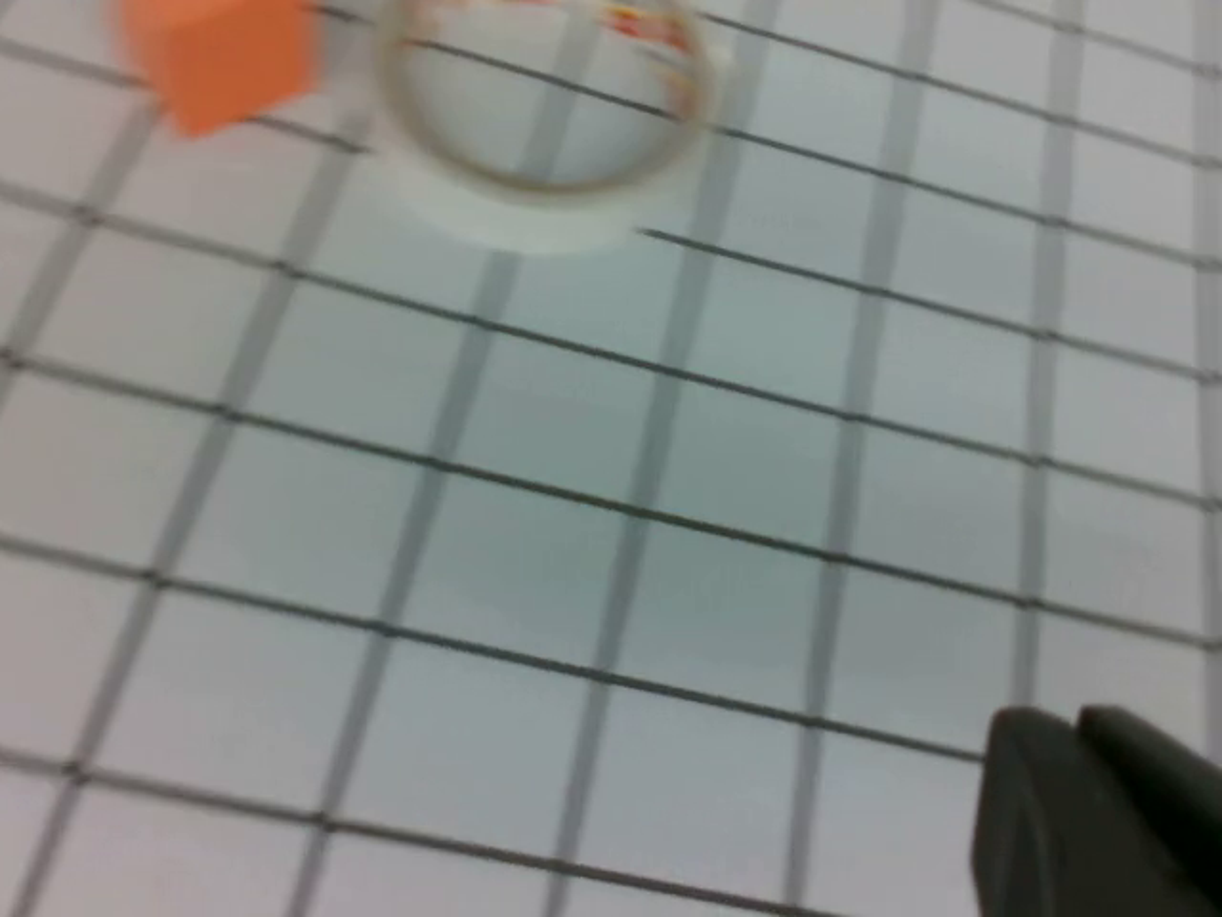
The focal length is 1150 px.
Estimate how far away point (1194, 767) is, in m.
0.10
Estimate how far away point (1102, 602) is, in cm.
28.6
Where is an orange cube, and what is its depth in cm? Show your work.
Position in the image: (216, 58)
Endpoints: (136, 68), (316, 68)
Apparent size = 316 − 136 = 180 px
True size ≈ 4.4 cm
Depth = focal length × true size ÷ apparent size = 1150 × 4.4 ÷ 180 = 28.1 cm
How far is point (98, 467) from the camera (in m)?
0.25
